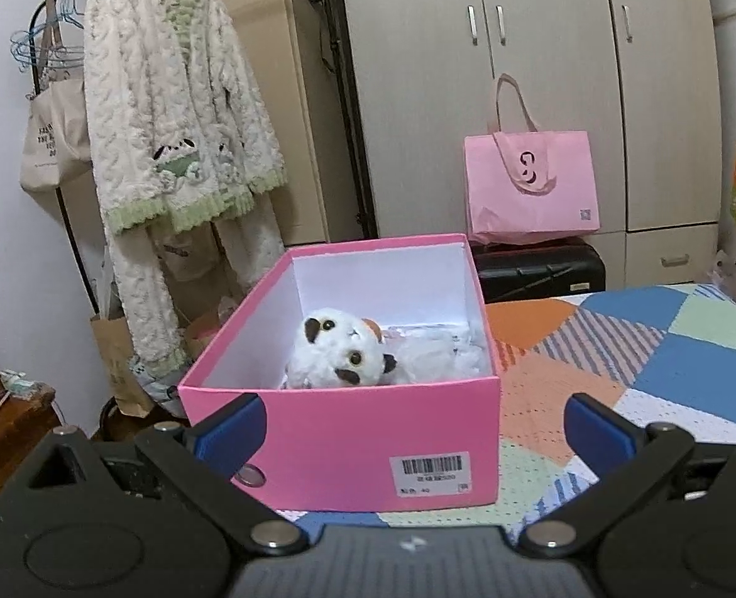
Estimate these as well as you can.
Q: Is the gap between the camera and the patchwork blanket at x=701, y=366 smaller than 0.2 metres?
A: No
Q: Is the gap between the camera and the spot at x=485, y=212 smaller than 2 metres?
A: Yes
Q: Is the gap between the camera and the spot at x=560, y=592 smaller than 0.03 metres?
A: No
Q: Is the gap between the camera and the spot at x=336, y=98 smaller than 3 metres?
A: Yes
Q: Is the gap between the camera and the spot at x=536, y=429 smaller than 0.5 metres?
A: Yes
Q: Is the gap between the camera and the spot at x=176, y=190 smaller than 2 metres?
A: Yes
